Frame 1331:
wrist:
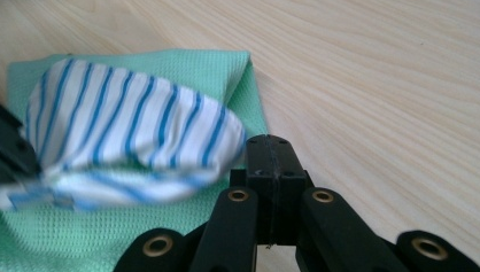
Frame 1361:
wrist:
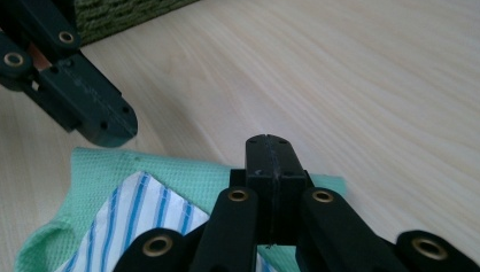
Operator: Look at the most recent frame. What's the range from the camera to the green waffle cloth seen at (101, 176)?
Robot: Approximately 16 cm
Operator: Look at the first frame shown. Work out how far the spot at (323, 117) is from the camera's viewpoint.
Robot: Approximately 16 cm
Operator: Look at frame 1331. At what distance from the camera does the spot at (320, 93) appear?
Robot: Approximately 17 cm
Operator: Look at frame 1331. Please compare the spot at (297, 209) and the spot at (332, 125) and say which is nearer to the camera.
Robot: The spot at (297, 209)
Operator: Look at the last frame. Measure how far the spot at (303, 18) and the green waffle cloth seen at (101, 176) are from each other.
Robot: Approximately 24 cm
